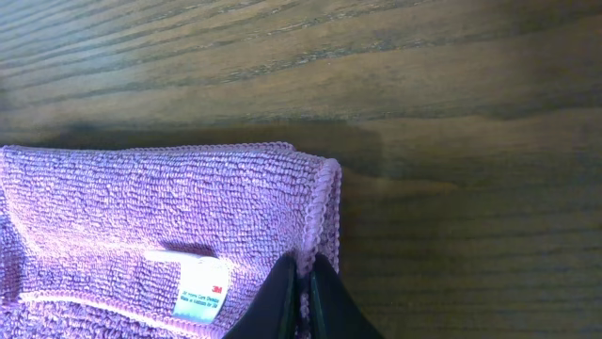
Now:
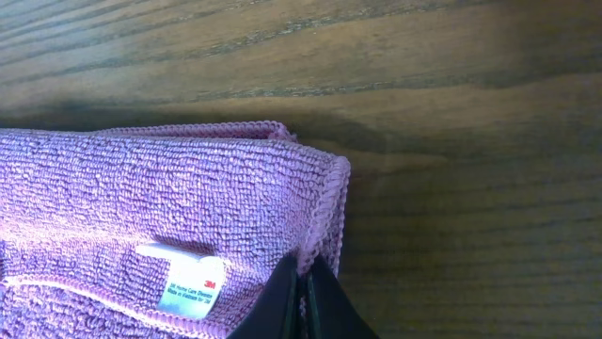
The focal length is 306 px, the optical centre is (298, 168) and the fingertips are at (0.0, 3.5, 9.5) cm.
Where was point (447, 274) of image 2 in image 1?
[457, 298]
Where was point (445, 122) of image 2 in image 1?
[454, 151]
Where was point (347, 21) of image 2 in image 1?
[360, 53]
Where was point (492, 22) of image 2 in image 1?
[499, 57]
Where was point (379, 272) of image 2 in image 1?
[389, 294]
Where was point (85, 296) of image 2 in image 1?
[101, 309]
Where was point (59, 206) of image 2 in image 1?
[77, 215]
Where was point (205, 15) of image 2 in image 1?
[224, 44]
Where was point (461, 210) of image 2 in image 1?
[470, 236]
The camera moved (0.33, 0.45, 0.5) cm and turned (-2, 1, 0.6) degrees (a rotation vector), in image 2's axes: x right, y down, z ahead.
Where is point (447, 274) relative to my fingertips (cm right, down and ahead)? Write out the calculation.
Same point in image 1: (457, 298)
Lens distortion: small
With the camera's turn undone = (457, 298) rotated by (2, -1, -0.6) degrees = (449, 283)
Disparity in y = 283 - 274 = 9 px, too small to triangulate
Depth ≈ 8.9 cm
Right of the camera = (x - centre x) * depth / focal length = (447 - 298) * 8.9 / 306 = 4.3 cm
Down from the camera = (y - centre y) * depth / focal length = (274 - 168) * 8.9 / 306 = 3.1 cm
Offset = (right, down, depth) - fingertips = (4.3, 3.1, 8.9) - (0.0, 3.5, 9.5) = (4.3, -0.4, -0.6) cm
Would the fingertips close on that exact spot? maybe
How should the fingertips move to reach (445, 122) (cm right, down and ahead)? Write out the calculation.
Same point in image 1: (454, 151)
Lens distortion: small
With the camera's turn undone = (454, 151) rotated by (2, -1, -0.6) degrees = (447, 139)
Disparity in y = 139 - 122 = 17 px
Pixels from centre = 139 - 168 = -29 px
Depth = (focal length * move down - pixels from centre * move ahead) / disparity = (306 * 0.45 - (-29) * 0.5) / 17 = (137.7 - (-14.5)) / 17 = 152.2 / 17 = 9.0 cm
Right of the camera = (x - centre x) * depth / focal length = (445 - 298) * 9.0 / 306 = 4.3 cm
Down from the camera = (y - centre y) * depth / focal length = (122 - 168) * 9.0 / 306 = -1.4 cm
Offset = (right, down, depth) - fingertips = (4.3, -1.4, 9.0) - (0.0, 3.5, 9.5) = (4.3, -4.9, -0.5) cm
Would the fingertips close on that exact spot? no
